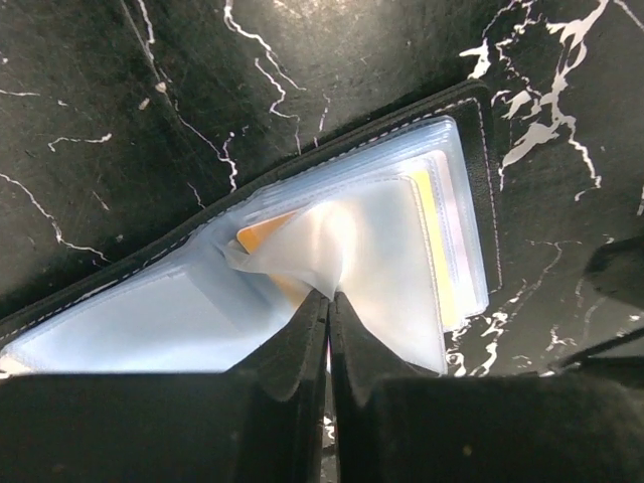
> The point at (338, 109) vs the point at (106, 52): is the first one farther from the camera?
yes
> For the point at (243, 296) and the point at (91, 198), whose distance to the camera is larger?
The point at (243, 296) sits farther back.
> Which of the point at (188, 386) and the point at (57, 132) is at the front, depth-wise?
The point at (188, 386) is nearer the lens.
